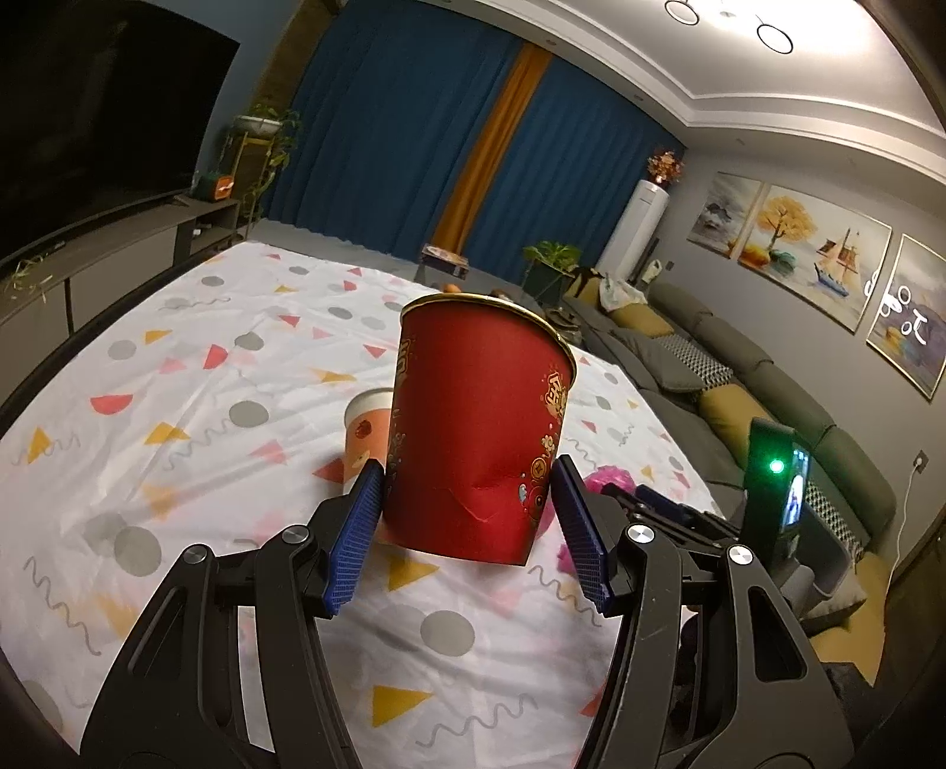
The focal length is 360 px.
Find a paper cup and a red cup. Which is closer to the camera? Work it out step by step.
Paper cup: at (369, 409), depth: about 21.5 cm
Red cup: at (484, 377), depth: about 10.9 cm
Depths: 10.9 < 21.5
Answer: red cup
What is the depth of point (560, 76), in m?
2.348
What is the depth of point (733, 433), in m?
1.455
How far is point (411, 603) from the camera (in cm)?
17.5
